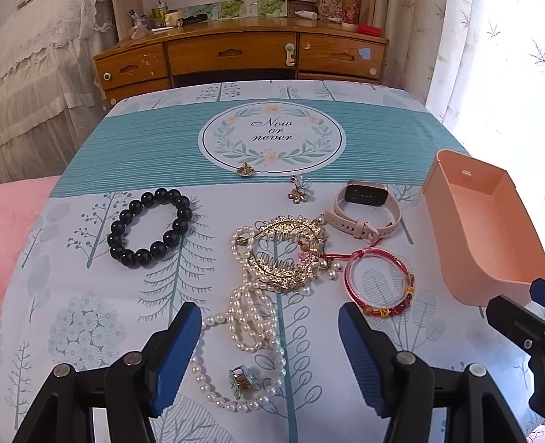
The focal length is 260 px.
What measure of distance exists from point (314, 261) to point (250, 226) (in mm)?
70

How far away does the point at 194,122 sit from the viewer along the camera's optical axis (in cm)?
37.9

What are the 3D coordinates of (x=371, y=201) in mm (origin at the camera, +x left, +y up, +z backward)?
(-101, 21, -254)

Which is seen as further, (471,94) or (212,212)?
(471,94)

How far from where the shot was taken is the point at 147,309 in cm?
18.6

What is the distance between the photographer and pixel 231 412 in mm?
138

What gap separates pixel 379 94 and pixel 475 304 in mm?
460

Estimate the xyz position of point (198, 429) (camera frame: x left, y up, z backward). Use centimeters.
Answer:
(4.9, -13.7, -12.8)

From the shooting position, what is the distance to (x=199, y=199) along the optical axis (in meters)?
0.27

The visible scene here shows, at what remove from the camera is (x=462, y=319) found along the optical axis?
0.17 metres

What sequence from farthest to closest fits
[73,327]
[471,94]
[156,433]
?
[471,94] → [73,327] → [156,433]

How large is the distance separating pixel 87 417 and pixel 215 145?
1.074 feet

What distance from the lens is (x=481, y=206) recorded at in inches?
10.29

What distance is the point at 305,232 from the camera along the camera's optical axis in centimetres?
23.0

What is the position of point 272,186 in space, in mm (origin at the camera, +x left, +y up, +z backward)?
(0, 38, -278)

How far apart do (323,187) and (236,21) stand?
1.14 meters

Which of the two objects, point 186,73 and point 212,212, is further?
point 186,73

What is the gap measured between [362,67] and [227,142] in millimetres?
819

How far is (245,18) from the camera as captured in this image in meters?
1.05

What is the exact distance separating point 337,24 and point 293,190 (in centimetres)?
113.5

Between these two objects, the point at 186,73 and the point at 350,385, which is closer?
the point at 350,385

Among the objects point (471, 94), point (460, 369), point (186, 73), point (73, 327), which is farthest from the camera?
point (186, 73)

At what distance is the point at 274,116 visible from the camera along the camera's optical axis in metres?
0.38
